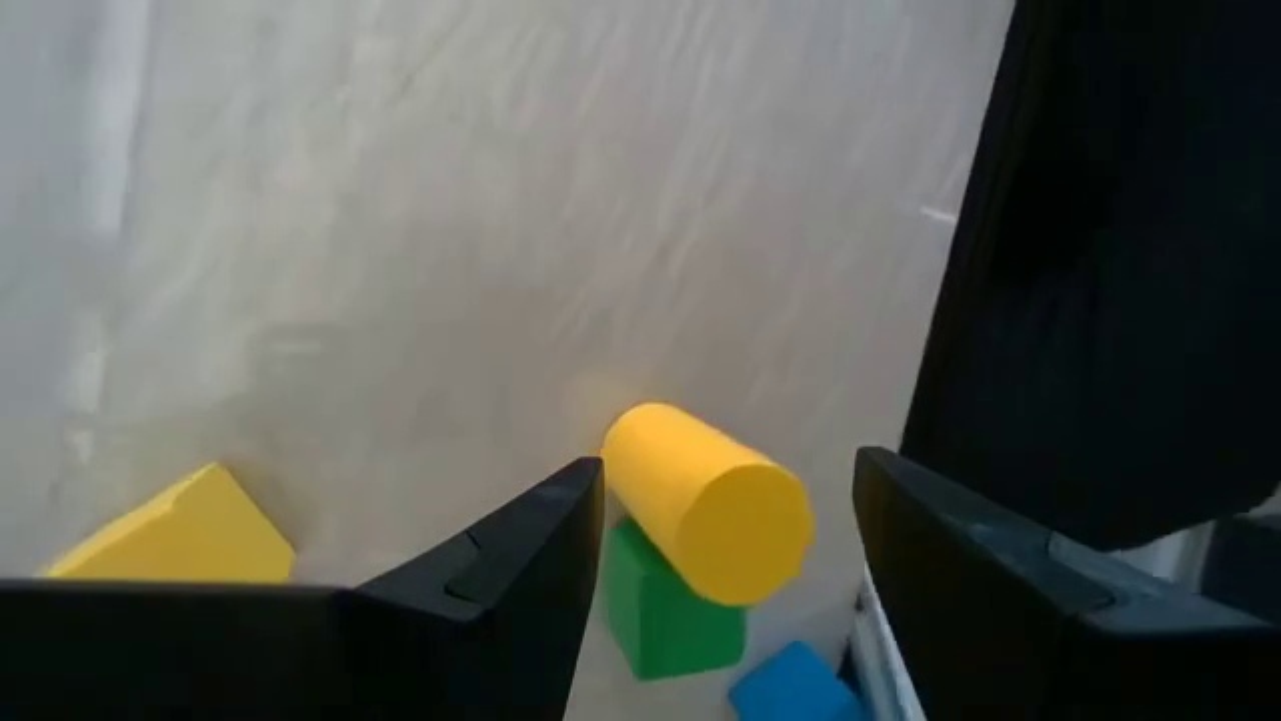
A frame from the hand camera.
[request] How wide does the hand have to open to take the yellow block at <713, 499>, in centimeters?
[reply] 2.8 cm
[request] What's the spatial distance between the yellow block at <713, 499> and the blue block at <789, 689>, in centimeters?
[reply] 10.2 cm
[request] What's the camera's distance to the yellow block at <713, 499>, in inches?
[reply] 5.1 in
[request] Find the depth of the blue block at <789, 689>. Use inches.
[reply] 7.7 in
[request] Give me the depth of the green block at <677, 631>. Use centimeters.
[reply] 16.1 cm
